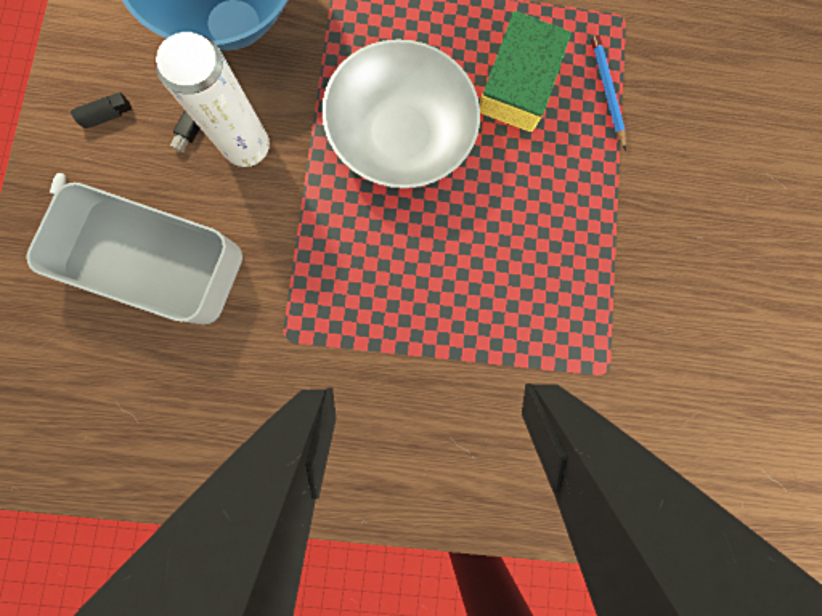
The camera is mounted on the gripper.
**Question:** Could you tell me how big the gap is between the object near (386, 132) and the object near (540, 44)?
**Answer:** 1.3 cm.

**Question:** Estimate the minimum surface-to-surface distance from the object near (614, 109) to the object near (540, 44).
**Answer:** 4.4 cm.

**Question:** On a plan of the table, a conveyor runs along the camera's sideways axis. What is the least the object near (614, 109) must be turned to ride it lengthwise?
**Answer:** 79°.

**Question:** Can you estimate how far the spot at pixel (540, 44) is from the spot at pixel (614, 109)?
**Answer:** 11.6 cm.

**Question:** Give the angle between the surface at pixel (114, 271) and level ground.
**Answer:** 0°.

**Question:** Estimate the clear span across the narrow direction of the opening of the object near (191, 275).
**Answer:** 9.1 cm.

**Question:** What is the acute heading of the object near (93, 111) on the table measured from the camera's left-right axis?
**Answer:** 25°.

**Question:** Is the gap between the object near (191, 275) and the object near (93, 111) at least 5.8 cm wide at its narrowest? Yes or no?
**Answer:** Yes.

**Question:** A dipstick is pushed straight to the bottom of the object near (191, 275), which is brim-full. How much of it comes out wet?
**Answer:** 4.3 cm.

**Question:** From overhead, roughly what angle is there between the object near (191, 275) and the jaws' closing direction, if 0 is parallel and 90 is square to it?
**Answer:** 20°.

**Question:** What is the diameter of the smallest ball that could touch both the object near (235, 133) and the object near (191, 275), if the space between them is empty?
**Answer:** 8.2 cm.

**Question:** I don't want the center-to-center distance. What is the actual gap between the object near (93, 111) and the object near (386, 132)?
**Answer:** 21.8 cm.

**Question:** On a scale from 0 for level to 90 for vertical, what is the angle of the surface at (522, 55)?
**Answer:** 0°.

